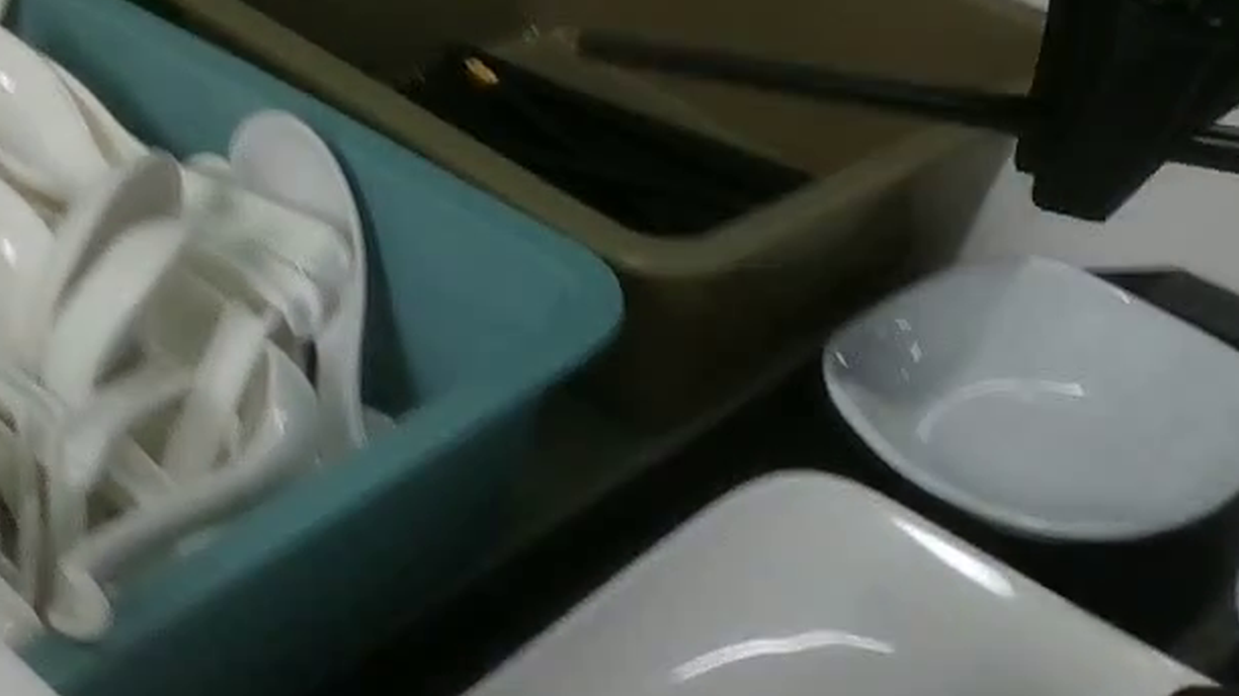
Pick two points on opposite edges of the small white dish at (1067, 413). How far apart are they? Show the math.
Physical size ≈ 13.0 cm
Edges: (866, 314), (1235, 493)
Apparent size = √((1235 − 866)² + (493 − 314)²) = 410 px
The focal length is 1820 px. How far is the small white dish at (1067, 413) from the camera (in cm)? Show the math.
Distance = focal length × physical size / apparent size = 1820 × 13.0 / 410 = 57.7 cm
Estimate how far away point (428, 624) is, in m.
0.517
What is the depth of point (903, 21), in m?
0.680
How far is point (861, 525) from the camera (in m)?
0.523
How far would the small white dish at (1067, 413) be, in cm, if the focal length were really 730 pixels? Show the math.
Distance = focal length × physical size / apparent size = 730 × 13.0 / 410 = 23.1 cm
